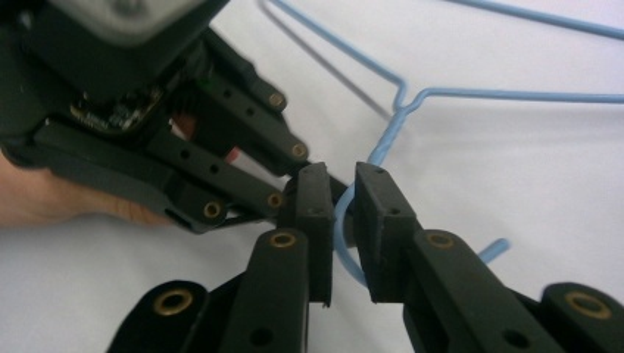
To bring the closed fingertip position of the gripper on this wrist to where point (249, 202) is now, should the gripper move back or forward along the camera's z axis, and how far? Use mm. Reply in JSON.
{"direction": "back", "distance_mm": 20}

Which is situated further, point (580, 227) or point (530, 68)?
point (530, 68)

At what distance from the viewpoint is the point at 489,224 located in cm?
15.1

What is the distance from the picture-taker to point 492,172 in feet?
0.525

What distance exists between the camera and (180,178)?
0.084 m

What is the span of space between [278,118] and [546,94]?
154mm

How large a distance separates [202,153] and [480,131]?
0.145 meters

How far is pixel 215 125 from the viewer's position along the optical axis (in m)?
0.106

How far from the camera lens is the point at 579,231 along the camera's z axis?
14.5 centimetres

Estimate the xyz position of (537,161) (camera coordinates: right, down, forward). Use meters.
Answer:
(0.114, -0.008, 0.159)

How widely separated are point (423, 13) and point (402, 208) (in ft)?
0.555

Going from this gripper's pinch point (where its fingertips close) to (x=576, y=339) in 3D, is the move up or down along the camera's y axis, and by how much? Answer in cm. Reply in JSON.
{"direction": "down", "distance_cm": 2.0}

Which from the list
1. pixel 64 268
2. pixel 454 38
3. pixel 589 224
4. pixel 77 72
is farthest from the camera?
pixel 454 38

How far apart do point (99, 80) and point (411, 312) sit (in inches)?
3.47

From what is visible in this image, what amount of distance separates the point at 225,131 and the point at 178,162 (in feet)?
0.084

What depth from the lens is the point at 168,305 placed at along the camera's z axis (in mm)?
64

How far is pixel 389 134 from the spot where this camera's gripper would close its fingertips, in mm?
75

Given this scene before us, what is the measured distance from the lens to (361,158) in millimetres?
172

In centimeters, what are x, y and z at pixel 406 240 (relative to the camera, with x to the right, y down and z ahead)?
(2.5, 1.6, 8.3)

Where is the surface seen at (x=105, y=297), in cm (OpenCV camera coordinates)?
(-10.5, 6.1, 16.1)

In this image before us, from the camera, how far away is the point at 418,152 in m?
0.169

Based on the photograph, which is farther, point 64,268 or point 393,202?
point 64,268

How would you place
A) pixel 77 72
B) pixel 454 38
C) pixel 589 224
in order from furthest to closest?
pixel 454 38
pixel 589 224
pixel 77 72

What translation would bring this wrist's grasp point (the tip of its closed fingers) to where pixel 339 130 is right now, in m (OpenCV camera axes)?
(0.007, -0.035, 0.067)

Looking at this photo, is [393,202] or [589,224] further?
[589,224]

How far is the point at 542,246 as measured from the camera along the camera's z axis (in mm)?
145

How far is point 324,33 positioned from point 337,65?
0.028 meters
